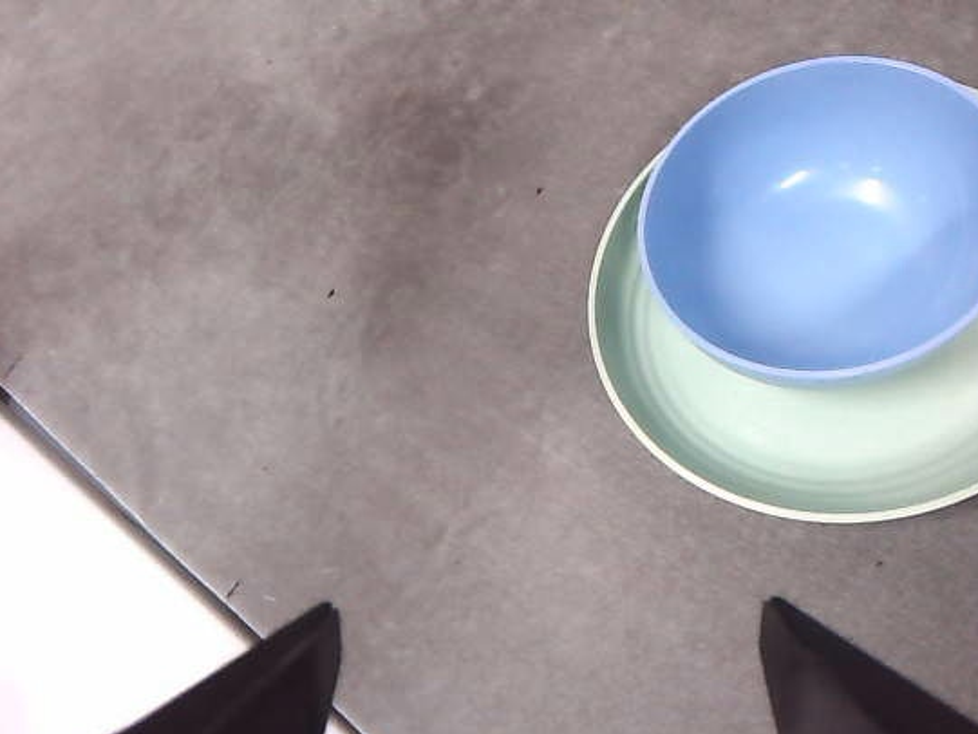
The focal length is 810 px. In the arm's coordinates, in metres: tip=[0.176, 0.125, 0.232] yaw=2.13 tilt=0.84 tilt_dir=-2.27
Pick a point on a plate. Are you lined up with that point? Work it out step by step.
Plate: at (825, 461)
Spot straight below the gripper: (733, 728)
Offset right in the picture ≈ 0.046 m
Offset up in the picture ≈ 0.100 m
Picture right, in the arm's axes = (cos(yaw), sin(yaw)) = (cos(2.13), sin(2.13)) = (-0.531, 0.848)
Picture up, in the arm's axes = (-sin(yaw), cos(yaw)) = (-0.848, -0.531)
Move = offset right × picture right + offset up × picture up = 0.046 × (-0.531, 0.848) + 0.100 × (-0.848, -0.531) = (-0.109, -0.014) m
Goal = tip + move = (0.176, 0.125) + (-0.109, -0.014) = (0.067, 0.111) m
Length of the move = √((-0.109)² + (-0.014)²) = 0.110 m
Lined up (within 0.02 m)? 0.110 ≥ 0.02, so no
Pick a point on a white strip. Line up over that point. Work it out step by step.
White strip: at (65, 563)
Spot straight below the gripper: (733, 728)
Offset right in the picture ≈ -0.333 m
Offset up in the picture ≈ 0.086 m
Picture right, in the arm's axes = (cos(yaw), sin(yaw)) = (cos(2.13), sin(2.13)) = (-0.531, 0.848)
Picture up, in the arm's axes = (-sin(yaw), cos(yaw)) = (-0.848, -0.531)
Move = offset right × picture right + offset up × picture up = -0.333 × (-0.531, 0.848) + 0.086 × (-0.848, -0.531) = (0.104, -0.328) m
Goal = tip + move = (0.176, 0.125) + (0.104, -0.328) = (0.280, -0.203) m
Length of the move = √(0.104² + (-0.328)²) = 0.344 m
Already lined up (within 0.02 m)? 0.344 ≥ 0.02, so no
